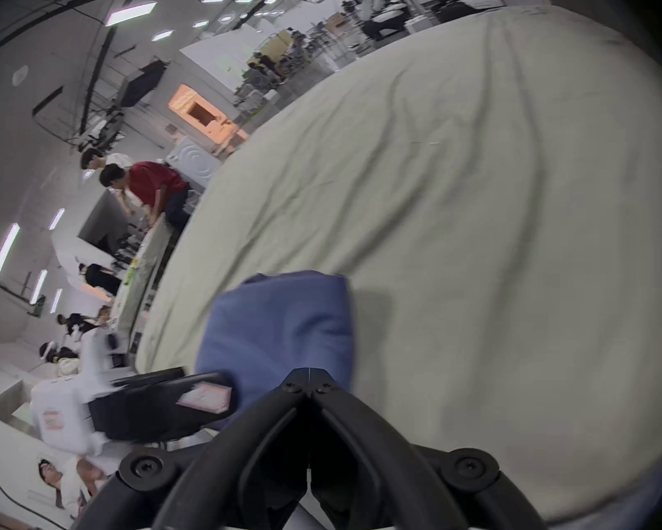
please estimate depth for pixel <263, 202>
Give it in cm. I'd say 45.8 centimetres.
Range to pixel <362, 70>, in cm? The camera is 57.5 centimetres from pixel <362, 70>.
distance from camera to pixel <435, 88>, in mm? Maybe 307 millimetres.
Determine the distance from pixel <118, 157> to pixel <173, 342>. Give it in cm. They're about 217.3 centimetres apart.
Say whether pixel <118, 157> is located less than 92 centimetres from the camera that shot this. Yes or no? No
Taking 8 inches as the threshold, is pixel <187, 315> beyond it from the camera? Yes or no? Yes
